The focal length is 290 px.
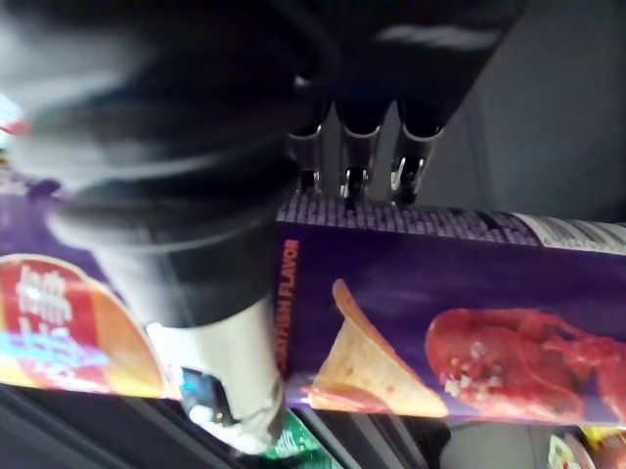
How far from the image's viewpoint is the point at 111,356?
0.083 m

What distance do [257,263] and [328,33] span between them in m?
0.048

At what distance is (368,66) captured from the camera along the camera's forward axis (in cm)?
6.9

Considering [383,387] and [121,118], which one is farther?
[383,387]

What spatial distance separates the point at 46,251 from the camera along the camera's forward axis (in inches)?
3.23

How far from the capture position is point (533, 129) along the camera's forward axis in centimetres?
36.5

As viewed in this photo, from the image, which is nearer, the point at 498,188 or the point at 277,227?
the point at 277,227

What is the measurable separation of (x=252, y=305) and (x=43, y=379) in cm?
7.5

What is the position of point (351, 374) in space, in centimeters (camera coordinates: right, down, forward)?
(1.3, 3.7, 8.5)

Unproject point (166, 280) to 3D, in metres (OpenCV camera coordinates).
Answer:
(-0.026, 0.007, 0.056)

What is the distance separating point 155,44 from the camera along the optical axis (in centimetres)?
3.8

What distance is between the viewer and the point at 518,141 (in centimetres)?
37.4

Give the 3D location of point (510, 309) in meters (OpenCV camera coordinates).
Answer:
(0.060, 0.019, 0.087)

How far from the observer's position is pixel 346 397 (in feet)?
0.281

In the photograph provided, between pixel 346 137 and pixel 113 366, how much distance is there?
10.9 cm

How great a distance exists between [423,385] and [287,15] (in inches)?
3.67

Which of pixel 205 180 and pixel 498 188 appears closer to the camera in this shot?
pixel 205 180

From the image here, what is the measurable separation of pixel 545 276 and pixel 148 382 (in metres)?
0.122

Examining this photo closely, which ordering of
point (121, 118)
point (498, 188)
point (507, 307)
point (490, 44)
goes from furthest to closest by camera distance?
1. point (498, 188)
2. point (507, 307)
3. point (490, 44)
4. point (121, 118)

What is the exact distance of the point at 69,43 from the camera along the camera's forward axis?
36 millimetres

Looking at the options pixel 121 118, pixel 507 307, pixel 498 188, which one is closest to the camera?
pixel 121 118

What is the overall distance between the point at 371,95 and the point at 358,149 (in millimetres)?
39

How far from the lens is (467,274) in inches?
3.50
